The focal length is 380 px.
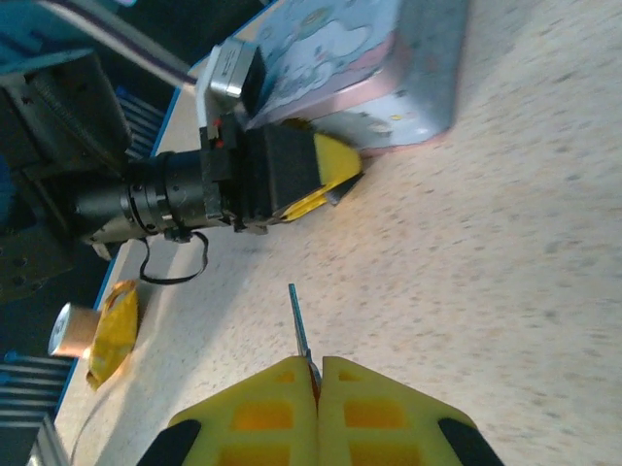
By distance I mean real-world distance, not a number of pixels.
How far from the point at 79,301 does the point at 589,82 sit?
0.822 meters

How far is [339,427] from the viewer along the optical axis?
0.062 meters

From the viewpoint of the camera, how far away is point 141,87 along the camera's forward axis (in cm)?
81.2

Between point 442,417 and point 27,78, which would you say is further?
point 27,78

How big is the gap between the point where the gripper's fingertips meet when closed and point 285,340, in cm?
20.5

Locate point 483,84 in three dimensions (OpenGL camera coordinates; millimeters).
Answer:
(108, 96, -239)

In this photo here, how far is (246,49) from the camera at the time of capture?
0.256 meters

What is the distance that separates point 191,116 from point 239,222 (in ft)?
1.608

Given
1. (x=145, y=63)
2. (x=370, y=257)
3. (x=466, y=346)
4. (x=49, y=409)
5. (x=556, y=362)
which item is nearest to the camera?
(x=556, y=362)

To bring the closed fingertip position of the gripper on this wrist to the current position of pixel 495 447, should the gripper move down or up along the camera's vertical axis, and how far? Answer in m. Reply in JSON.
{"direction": "down", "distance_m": 0.059}

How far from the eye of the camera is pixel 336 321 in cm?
26.0

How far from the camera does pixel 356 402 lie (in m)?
0.072

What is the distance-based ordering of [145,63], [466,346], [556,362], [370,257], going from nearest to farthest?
[556,362]
[466,346]
[370,257]
[145,63]

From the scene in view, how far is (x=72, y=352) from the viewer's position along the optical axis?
1.846 feet

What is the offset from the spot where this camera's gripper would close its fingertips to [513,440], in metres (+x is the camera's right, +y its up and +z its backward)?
(0.086, -0.054, -0.071)

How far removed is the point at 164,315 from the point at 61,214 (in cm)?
24.7

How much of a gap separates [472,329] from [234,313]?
22.4cm

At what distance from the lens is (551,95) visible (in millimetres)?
205

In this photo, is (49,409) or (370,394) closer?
(370,394)

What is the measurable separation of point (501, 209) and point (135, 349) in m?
0.468

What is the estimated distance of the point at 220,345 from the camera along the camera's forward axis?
1.162 ft

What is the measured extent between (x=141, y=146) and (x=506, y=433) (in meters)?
0.832

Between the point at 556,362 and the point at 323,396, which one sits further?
the point at 556,362

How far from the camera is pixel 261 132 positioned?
0.245 meters

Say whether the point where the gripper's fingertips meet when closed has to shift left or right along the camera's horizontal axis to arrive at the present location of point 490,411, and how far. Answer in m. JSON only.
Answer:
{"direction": "right", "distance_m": 0.081}

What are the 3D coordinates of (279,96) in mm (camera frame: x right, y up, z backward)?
(-23, 98, -264)

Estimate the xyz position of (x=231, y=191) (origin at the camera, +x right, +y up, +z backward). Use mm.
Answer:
(-50, 28, -236)
